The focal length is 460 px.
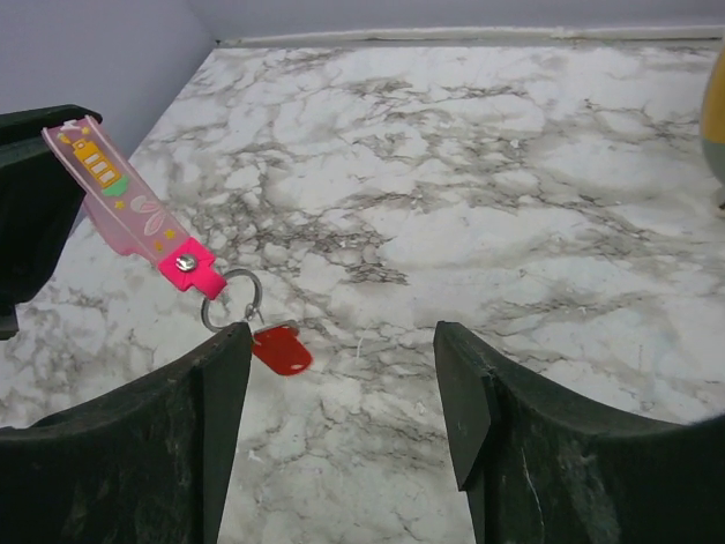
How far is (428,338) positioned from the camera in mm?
397

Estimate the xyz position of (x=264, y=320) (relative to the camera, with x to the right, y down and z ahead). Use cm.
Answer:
(-10.1, 5.1, 47.3)

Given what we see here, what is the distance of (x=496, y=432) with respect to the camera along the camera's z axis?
8.7 centimetres

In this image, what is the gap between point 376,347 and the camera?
0.411 metres

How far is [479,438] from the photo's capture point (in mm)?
98

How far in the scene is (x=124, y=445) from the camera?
68 millimetres

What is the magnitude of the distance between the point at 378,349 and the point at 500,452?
12.86 inches

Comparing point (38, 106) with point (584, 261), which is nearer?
point (584, 261)

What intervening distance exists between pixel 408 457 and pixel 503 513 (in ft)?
0.952

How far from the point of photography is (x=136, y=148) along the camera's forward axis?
2.539 feet

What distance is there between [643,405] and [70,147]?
14.39 inches

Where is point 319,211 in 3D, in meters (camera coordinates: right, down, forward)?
(-0.049, -0.068, 0.518)

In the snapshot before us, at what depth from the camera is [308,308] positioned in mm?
458

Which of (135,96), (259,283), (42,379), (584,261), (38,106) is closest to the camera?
(584,261)

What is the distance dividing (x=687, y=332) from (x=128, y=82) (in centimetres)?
83.2

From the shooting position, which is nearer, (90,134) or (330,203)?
(90,134)

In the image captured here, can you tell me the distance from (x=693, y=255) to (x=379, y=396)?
274 millimetres

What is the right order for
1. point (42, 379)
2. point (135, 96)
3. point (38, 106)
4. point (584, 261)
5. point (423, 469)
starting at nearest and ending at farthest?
point (423, 469) → point (584, 261) → point (42, 379) → point (38, 106) → point (135, 96)

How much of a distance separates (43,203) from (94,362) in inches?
16.77

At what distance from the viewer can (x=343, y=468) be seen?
370 mm

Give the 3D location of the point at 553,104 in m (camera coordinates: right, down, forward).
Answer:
(0.199, -0.174, 0.471)

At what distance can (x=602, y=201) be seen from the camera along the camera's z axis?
0.399 m

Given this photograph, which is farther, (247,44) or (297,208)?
(247,44)
